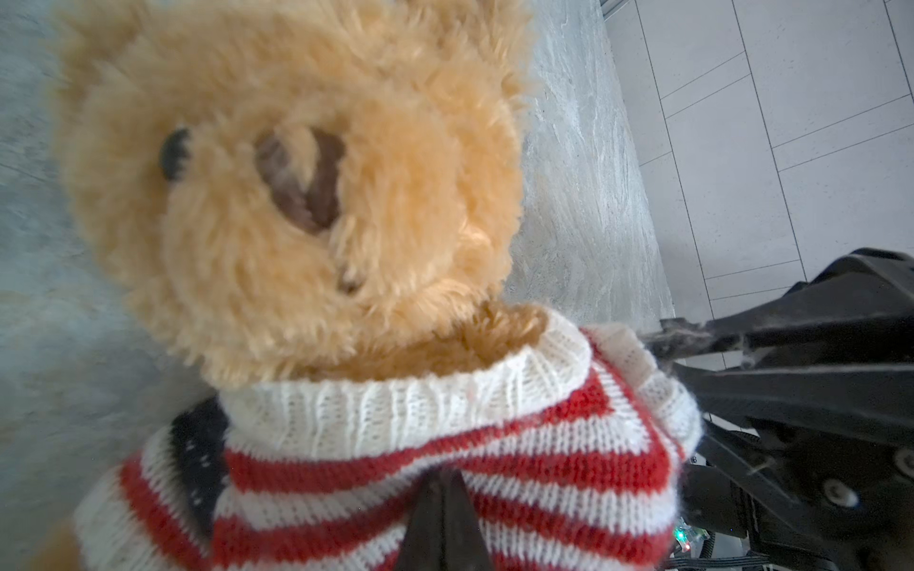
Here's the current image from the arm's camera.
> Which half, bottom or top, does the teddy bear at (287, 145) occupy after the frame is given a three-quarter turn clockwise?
Bottom.
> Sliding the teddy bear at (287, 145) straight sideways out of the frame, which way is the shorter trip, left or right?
Left.
